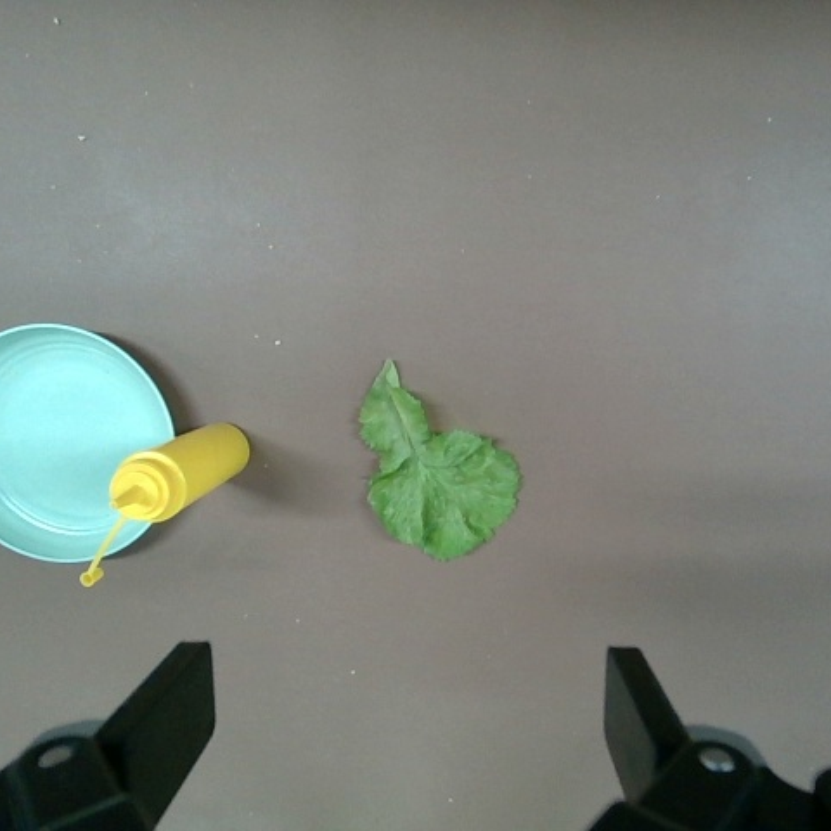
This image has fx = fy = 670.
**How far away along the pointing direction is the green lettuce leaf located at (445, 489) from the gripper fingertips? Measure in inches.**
15.3 inches

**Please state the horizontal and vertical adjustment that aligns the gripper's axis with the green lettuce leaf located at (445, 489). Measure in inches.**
right by 0.1 inches, then down by 1.7 inches

